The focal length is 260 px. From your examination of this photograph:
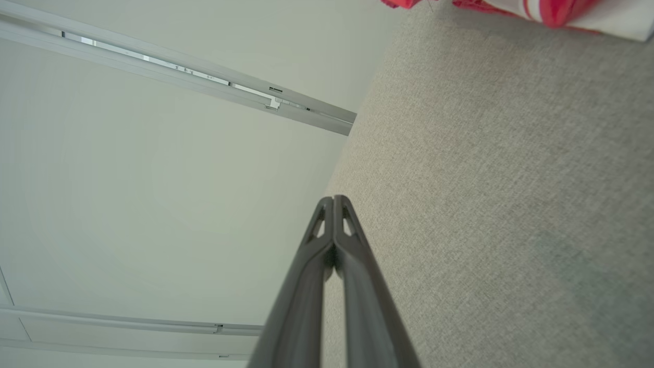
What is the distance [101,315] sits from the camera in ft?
2.635

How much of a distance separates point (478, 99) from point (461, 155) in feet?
0.134

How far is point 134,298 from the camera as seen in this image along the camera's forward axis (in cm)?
80.6

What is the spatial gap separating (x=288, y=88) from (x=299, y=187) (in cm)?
28.9

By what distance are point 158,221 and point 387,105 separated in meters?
0.716

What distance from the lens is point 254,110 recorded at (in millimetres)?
656

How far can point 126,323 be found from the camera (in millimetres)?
834

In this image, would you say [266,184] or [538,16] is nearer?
[538,16]

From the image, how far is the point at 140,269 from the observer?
76.4cm

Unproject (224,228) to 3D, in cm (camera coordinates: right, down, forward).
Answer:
(-31.6, 13.8, 78.5)

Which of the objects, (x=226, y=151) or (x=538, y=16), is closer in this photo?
(x=538, y=16)

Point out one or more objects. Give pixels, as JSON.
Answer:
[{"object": "garment", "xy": [544, 7]}]

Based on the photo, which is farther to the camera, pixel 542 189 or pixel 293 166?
pixel 293 166

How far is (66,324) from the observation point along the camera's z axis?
78.1cm

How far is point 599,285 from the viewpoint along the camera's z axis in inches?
3.94

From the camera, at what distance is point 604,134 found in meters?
0.108

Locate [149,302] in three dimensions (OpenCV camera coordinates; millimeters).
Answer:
(-588, 394, 828)

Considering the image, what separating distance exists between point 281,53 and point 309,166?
308 millimetres
